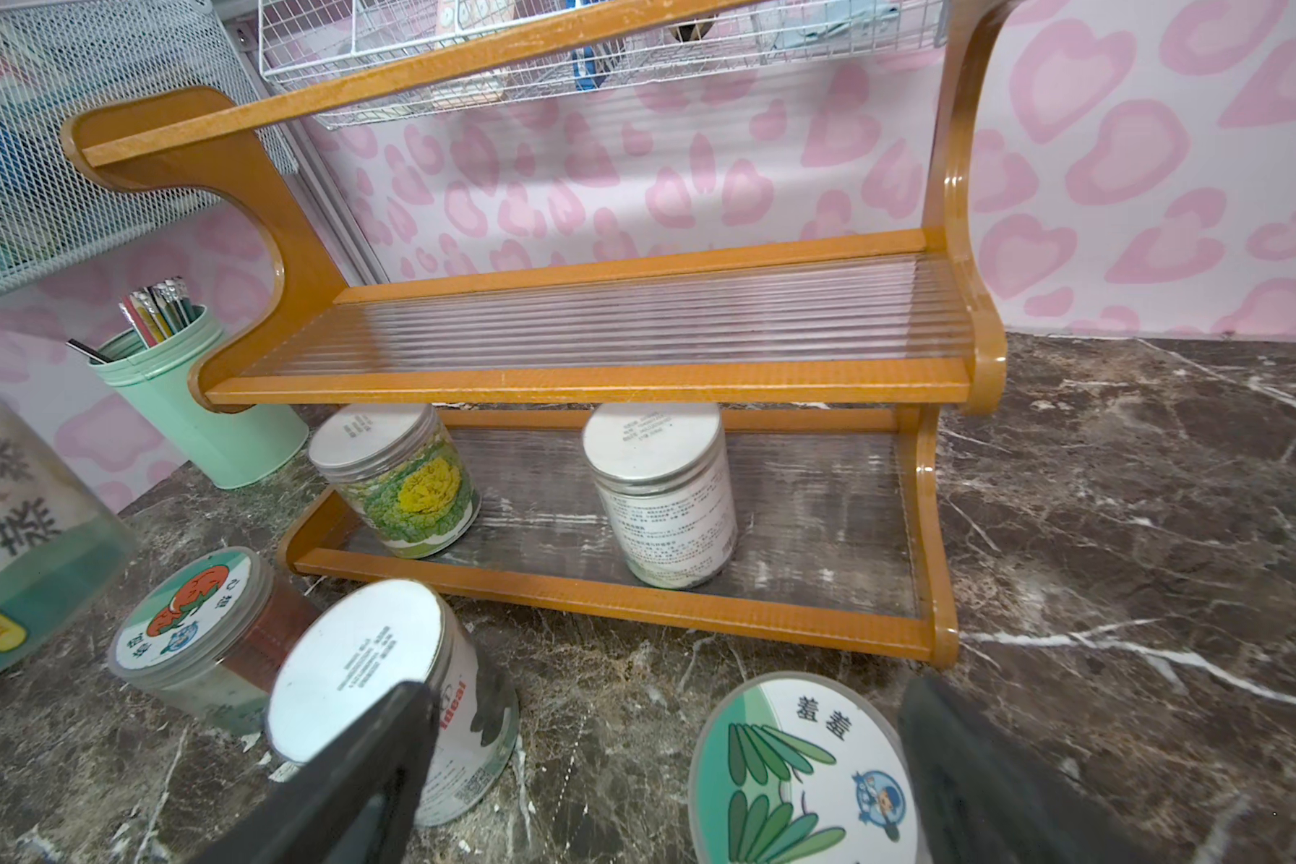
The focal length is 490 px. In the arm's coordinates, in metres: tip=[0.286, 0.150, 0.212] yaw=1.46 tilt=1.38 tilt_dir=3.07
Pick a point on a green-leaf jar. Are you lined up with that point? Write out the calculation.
Green-leaf jar: pixel (798, 778)
Going straight down, the gripper lands: below the picture
Gap right in the picture ~ 0.028 m
Gap up in the picture ~ 0.025 m
Picture right, in the arm's axes = (cos(yaw), sin(yaw)) = (cos(1.46), sin(1.46)) = (0.111, 0.994)
Picture up, in the arm's axes = (-sin(yaw), cos(yaw)) = (-0.994, 0.111)
Move = gap right * picture right + gap up * picture up = 0.028 * (0.111, 0.994) + 0.025 * (-0.994, 0.111) = (-0.022, 0.031) m
Target = tip + move = (0.286, 0.150) + (-0.022, 0.031) = (0.264, 0.181) m
Distance to move = sqrt((-0.022)**2 + 0.031**2) = 0.038 m
Lined up (within 0.02 m)? 0.038 >= 0.02, so no
